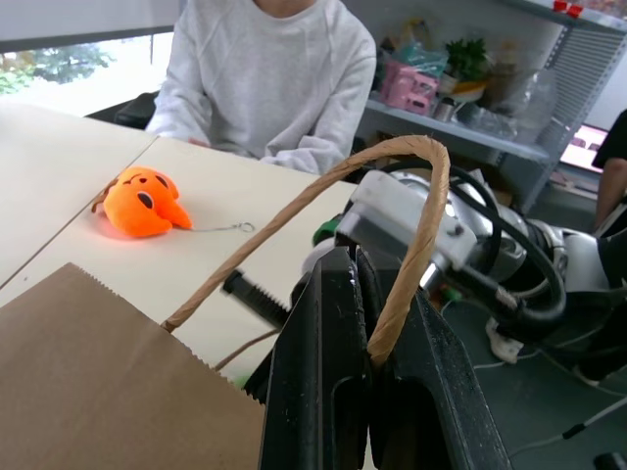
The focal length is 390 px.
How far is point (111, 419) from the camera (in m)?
0.101
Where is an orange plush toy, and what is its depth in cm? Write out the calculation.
Location: (142, 208)
Edges: (113, 182), (173, 224)
Apparent size = sqrt((173 - 113)^2 + (224 - 182)^2) = 73 px
True size: about 7.9 cm
Distance = focal length * true size / apparent size = 390 * 7.9 / 73 = 42.2 cm
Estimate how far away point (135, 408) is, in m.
0.105
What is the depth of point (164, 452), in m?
0.097
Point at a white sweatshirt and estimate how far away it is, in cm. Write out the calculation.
Location: (268, 88)
Edges: (173, 47), (367, 98)
Apparent size = sqrt((367 - 173)^2 + (98 - 47)^2) = 201 px
True size: about 44.1 cm
Distance = focal length * true size / apparent size = 390 * 44.1 / 201 = 85.6 cm
